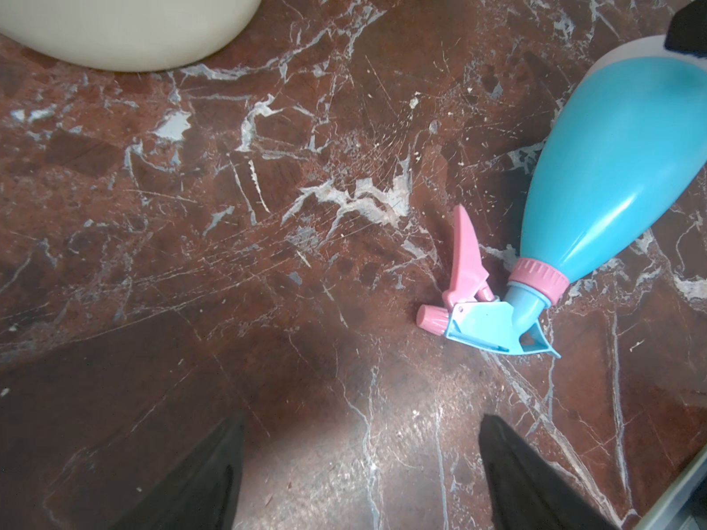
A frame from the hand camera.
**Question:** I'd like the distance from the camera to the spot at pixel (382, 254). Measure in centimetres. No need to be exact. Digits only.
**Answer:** 19

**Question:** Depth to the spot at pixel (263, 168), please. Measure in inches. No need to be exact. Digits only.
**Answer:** 7

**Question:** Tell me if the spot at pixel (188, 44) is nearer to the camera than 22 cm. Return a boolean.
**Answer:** true

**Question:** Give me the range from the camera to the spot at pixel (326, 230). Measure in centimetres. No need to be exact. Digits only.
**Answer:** 18

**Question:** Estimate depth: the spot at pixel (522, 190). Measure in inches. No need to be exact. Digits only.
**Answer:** 9

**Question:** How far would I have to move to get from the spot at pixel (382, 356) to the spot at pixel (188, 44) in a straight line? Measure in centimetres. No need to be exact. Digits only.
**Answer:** 19

